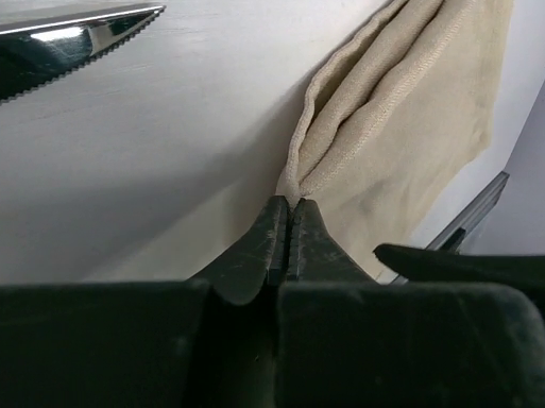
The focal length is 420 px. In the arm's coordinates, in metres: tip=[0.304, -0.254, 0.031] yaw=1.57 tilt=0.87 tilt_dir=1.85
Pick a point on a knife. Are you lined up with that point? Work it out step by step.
Knife: at (17, 56)
Going straight down, the gripper lands at: (248, 175)
Gap right in the picture ~ -0.056 m
Gap up in the picture ~ 0.071 m
Picture right, in the arm's axes = (cos(yaw), sin(yaw)) = (cos(1.57), sin(1.57)) = (0.001, 1.000)
Picture up, in the arm's axes = (-sin(yaw), cos(yaw)) = (-1.000, 0.001)
Move = gap right * picture right + gap up * picture up = -0.056 * (0.001, 1.000) + 0.071 * (-1.000, 0.001) = (-0.071, -0.056) m
Target = tip + move = (0.304, -0.254) + (-0.071, -0.056) = (0.233, -0.310) m
Length of the move = sqrt((-0.071)**2 + (-0.056)**2) = 0.090 m
Lined up (within 0.02 m)? 0.090 >= 0.02, so no
